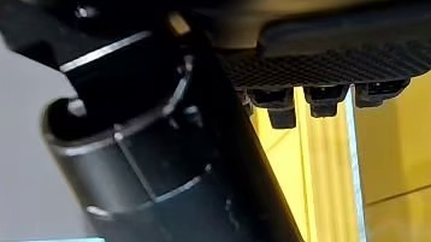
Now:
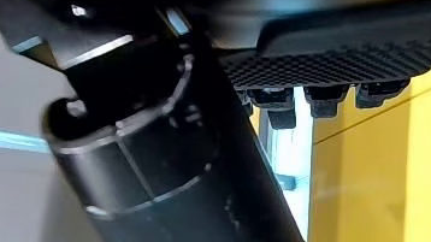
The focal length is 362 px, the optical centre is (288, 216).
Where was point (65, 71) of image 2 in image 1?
on the gripper
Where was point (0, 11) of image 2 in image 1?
on the gripper
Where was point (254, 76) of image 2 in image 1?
on the gripper
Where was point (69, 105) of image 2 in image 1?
on the gripper
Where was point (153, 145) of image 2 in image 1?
on the gripper
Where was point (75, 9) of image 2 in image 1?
on the gripper
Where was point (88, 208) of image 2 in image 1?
on the gripper
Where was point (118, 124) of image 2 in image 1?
on the gripper
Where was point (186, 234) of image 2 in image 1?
on the gripper
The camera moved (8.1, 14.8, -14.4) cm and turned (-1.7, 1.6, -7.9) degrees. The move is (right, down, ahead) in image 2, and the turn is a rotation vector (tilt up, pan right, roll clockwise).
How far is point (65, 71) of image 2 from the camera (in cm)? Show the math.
Same point in image 1: it moves with the camera, so can't triangulate
Depth ≈ 5.3 cm
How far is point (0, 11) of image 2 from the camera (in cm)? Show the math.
Same point in image 1: it moves with the camera, so can't triangulate
Depth ≈ 5.0 cm
